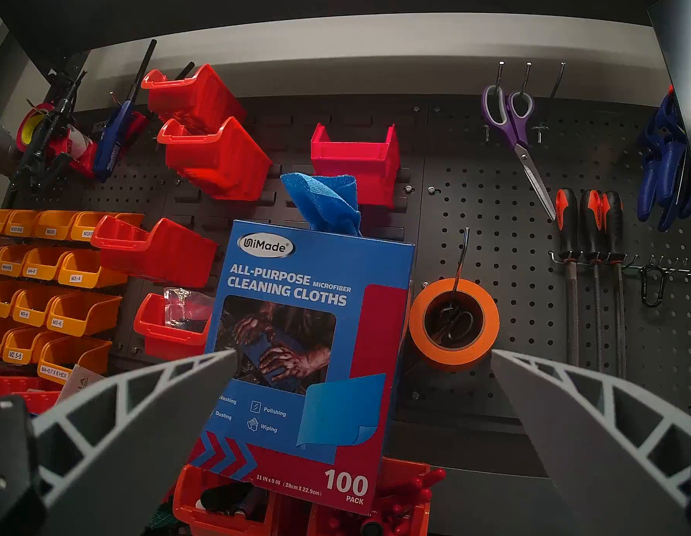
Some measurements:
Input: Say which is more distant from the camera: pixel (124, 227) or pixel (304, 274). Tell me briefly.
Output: Farther: pixel (124, 227)
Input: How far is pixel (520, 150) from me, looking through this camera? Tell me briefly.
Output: Depth: 46.8 centimetres.
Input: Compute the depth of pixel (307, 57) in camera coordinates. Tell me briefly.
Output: Approximately 83.3 centimetres.
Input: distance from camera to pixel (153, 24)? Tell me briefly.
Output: Depth: 73.8 centimetres.
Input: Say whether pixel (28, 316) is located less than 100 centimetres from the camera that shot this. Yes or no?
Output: Yes
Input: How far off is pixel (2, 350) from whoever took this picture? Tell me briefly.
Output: 57.5 centimetres, roughly.
